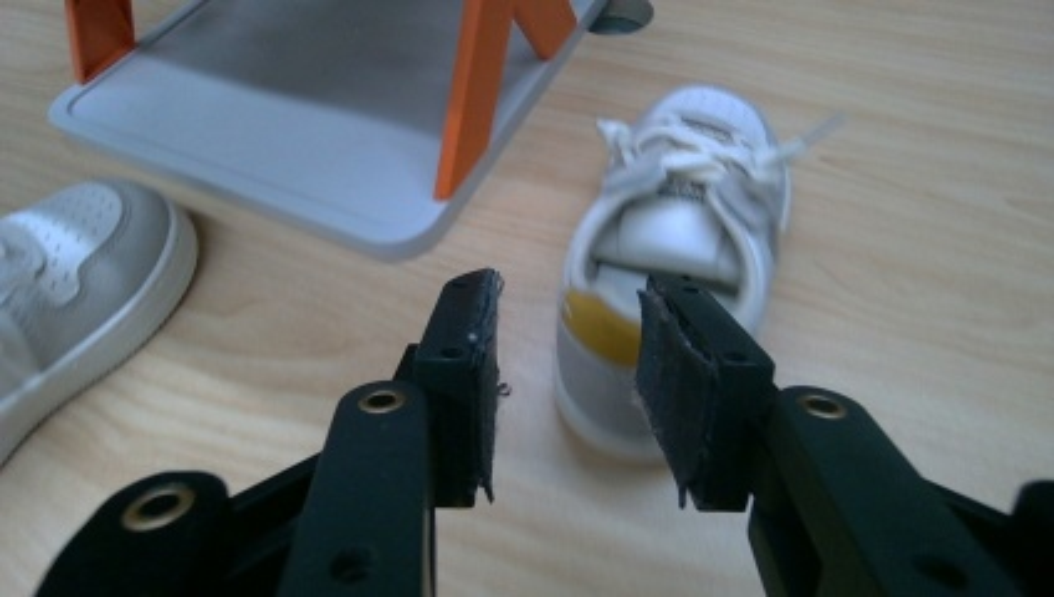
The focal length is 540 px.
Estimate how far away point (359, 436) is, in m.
0.065
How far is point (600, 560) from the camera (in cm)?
16.4
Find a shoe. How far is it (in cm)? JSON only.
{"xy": [707, 230], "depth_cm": 15.7}
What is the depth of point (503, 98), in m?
0.270
